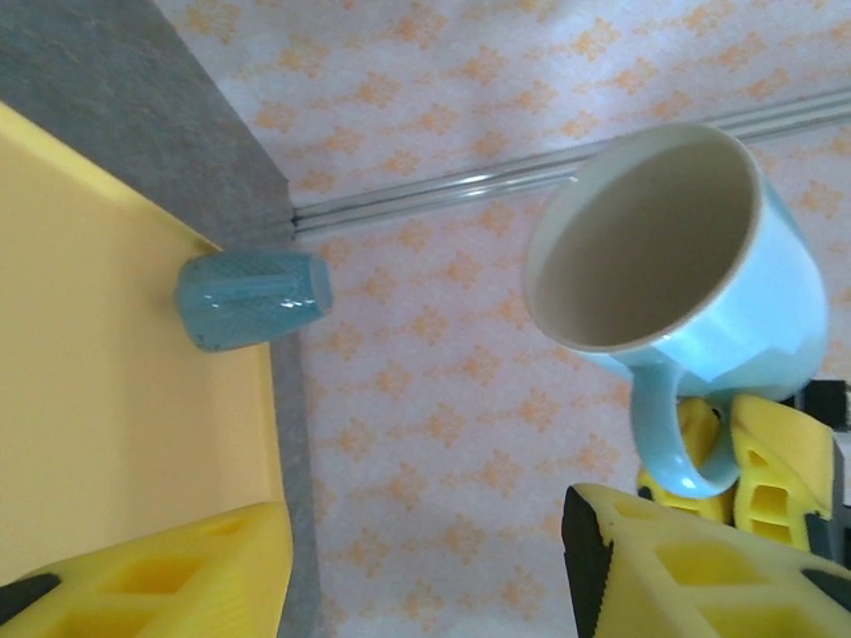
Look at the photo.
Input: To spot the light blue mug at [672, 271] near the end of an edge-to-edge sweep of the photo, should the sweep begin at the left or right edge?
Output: left
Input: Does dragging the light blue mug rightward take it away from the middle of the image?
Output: yes
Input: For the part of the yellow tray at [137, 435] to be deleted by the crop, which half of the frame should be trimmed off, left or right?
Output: left
